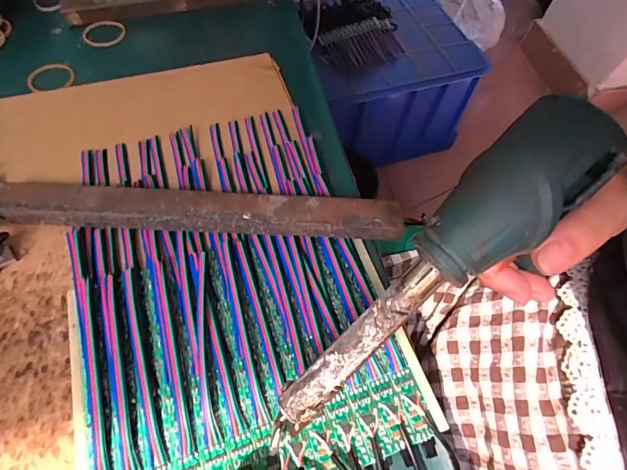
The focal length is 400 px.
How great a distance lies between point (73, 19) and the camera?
1.068ft

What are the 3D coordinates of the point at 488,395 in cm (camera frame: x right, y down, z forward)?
(12.3, 11.3, 29.0)

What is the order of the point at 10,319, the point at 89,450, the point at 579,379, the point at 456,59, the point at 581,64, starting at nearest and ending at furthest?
the point at 89,450, the point at 10,319, the point at 579,379, the point at 456,59, the point at 581,64

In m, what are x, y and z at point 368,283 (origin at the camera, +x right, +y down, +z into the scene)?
(0.032, 0.027, 0.234)

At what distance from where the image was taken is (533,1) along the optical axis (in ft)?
5.193

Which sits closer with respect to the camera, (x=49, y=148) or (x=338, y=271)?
(x=338, y=271)

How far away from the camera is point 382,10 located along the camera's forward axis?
1.042 meters

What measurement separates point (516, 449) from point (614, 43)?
1500 millimetres

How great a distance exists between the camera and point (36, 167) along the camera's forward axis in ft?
0.850

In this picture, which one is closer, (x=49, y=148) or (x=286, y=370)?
(x=286, y=370)

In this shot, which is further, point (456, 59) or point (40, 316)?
point (456, 59)

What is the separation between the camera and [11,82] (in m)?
0.298

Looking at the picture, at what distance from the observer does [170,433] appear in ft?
0.641

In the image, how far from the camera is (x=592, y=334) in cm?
26.0

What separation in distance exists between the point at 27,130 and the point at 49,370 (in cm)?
16.3

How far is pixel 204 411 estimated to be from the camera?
0.200 m

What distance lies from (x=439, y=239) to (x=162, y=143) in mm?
204

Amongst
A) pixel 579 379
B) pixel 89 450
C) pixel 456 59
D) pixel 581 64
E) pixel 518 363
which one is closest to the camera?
pixel 89 450

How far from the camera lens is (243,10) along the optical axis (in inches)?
13.84

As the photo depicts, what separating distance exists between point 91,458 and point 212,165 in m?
0.168

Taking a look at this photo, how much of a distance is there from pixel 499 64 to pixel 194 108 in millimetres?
1588

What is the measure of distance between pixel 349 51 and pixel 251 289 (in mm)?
915

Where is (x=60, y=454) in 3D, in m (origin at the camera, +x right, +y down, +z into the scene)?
(-0.114, 0.098, 0.190)
